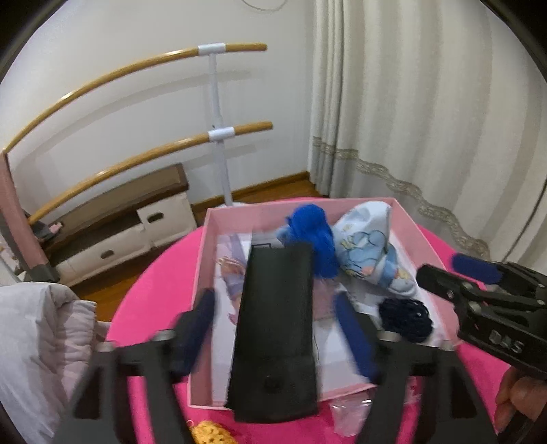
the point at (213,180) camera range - 151.1 centimetres
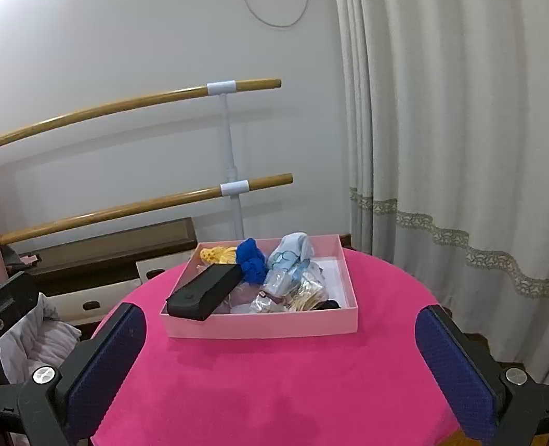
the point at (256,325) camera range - 44.0 centimetres
